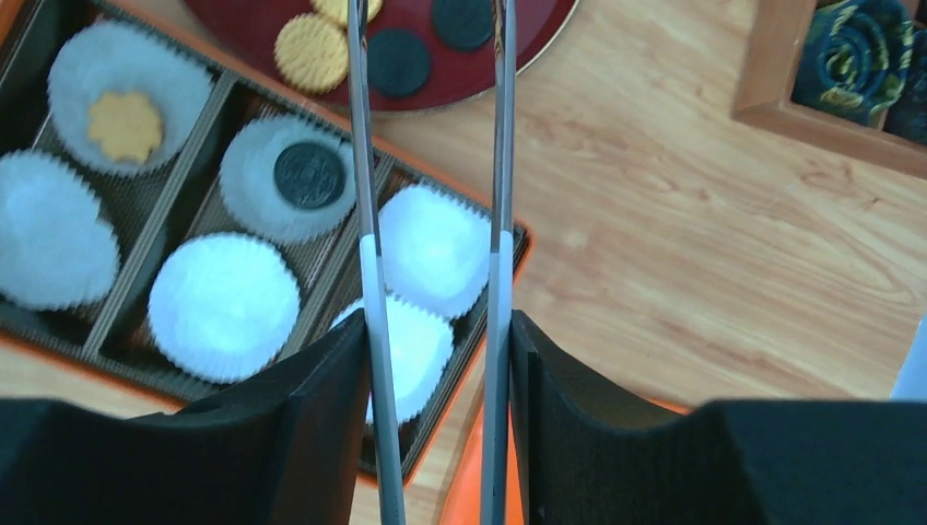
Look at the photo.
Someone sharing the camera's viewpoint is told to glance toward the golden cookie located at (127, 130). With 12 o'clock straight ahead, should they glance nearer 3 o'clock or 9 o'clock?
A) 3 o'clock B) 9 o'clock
B
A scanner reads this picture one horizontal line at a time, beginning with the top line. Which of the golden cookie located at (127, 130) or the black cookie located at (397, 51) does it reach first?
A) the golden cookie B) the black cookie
B
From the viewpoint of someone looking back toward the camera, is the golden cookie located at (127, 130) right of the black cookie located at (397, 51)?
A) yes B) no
A
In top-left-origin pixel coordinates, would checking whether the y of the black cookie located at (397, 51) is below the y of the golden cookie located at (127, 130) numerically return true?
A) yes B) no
A
